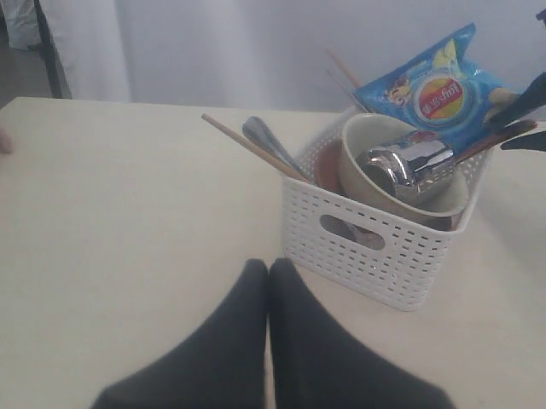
Input: What's the distance from my viewpoint to point (101, 368)?
Output: About 11.9 inches
Input: How far off is point (515, 96) from point (74, 396)?
Output: About 18.0 inches
Input: Compare the depth of point (74, 396) and point (457, 353); which is closer to the camera?
Output: Point (74, 396)
Input: What depth does the camera see point (515, 96) at?
Output: About 16.4 inches
Input: depth of point (35, 269)
Output: About 14.8 inches
Input: Give me the range from the camera to point (180, 265).
Output: About 15.5 inches
Input: Quick one: depth of point (390, 261)?
Output: About 13.1 inches
Input: How far does point (457, 353) sit from point (390, 261)?
Output: About 3.6 inches
